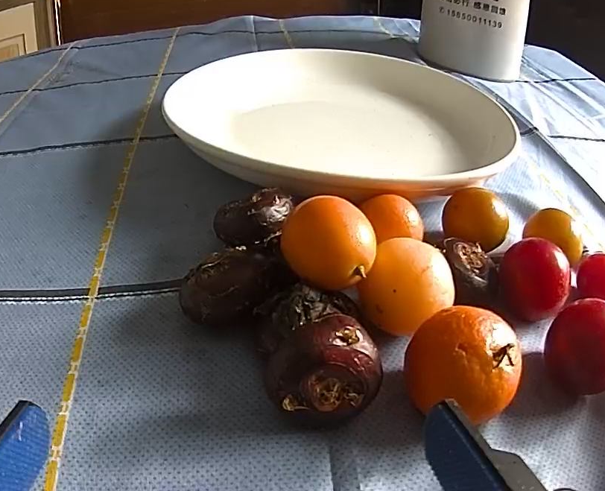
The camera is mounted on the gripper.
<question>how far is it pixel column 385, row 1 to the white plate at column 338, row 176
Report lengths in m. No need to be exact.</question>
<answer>1.15 meters.</answer>
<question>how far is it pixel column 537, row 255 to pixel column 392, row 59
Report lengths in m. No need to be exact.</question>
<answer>0.28 meters.</answer>
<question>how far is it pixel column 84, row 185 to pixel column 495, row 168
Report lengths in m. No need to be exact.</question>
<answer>0.26 meters.</answer>
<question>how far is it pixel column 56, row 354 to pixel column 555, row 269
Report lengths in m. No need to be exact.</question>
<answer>0.23 meters.</answer>
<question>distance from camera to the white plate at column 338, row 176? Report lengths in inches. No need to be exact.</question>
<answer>9 inches.</answer>
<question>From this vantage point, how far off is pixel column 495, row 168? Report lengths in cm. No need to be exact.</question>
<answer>25 centimeters.</answer>
